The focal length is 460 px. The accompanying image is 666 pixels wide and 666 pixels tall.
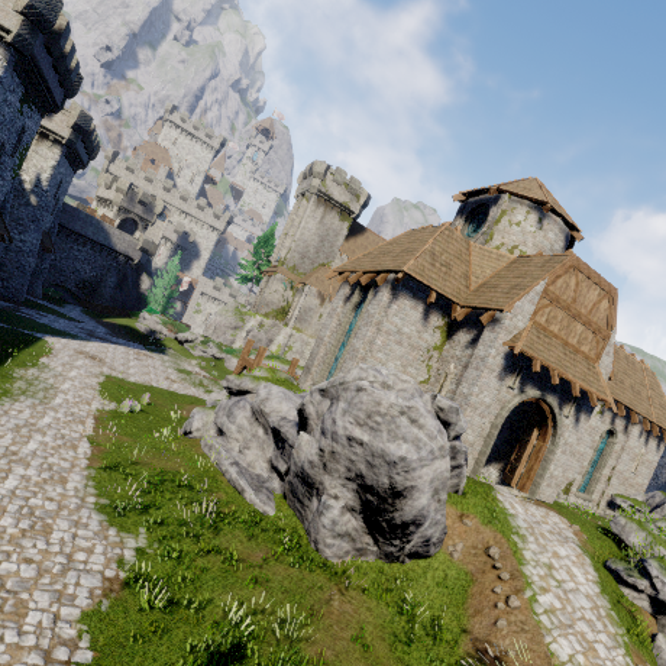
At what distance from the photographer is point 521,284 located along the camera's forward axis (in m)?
17.0

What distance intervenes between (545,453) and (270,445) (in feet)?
35.9

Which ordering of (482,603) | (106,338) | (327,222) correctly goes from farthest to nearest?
(327,222) → (106,338) → (482,603)

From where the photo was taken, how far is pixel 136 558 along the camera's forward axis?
1058cm

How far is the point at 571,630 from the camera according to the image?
9903 mm

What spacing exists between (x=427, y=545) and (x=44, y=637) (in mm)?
8553

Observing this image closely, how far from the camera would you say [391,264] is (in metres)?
18.8

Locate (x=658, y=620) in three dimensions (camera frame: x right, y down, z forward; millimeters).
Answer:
(9793, 8617, 12337)

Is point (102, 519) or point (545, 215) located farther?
point (545, 215)

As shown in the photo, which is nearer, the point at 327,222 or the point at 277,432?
the point at 277,432

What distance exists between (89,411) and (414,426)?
47.6 feet

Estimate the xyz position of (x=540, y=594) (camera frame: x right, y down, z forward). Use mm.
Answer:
(5331, 6676, 10825)

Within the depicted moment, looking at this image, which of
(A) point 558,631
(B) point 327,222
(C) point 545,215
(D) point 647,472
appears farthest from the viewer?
(B) point 327,222

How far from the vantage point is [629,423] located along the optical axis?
2418 cm

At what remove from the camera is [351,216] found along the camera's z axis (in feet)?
202

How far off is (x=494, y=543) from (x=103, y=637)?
9.78m

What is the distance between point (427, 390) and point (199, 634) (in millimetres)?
12369

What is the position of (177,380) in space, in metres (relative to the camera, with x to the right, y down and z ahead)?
(-11.05, 3.51, 34.33)

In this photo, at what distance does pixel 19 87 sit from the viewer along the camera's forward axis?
91.3 ft

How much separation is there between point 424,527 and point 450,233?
41.7ft

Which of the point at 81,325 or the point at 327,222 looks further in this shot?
the point at 327,222

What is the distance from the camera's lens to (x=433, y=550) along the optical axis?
39.9ft

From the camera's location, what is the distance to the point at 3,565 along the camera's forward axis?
348 inches
